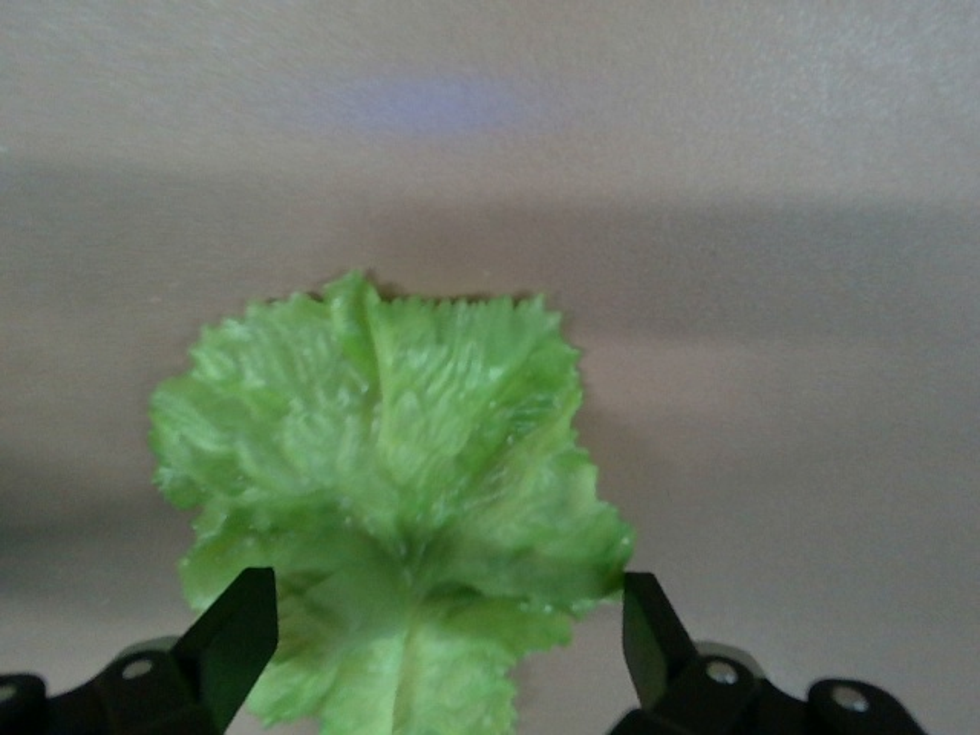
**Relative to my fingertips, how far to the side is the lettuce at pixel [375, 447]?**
0.7 inches left

